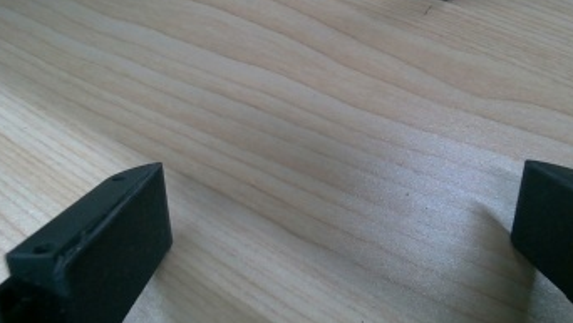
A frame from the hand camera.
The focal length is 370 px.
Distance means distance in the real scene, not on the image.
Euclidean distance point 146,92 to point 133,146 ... 2.6 cm.
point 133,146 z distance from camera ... 14.6 cm.
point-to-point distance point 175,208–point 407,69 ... 11.1 cm.
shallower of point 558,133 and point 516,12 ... Point 558,133.
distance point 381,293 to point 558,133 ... 9.6 cm.
